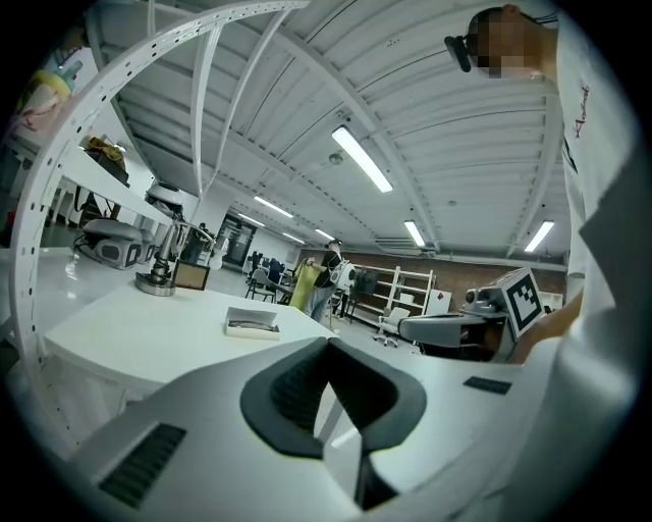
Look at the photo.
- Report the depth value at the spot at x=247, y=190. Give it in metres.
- about 4.005 metres
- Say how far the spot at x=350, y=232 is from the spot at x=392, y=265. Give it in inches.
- about 70.2 inches
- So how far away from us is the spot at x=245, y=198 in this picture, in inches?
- about 171.4 inches
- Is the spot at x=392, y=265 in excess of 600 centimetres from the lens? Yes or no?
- no
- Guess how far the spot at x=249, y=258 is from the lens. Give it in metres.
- about 4.621 metres
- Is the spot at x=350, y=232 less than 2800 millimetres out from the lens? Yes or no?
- no
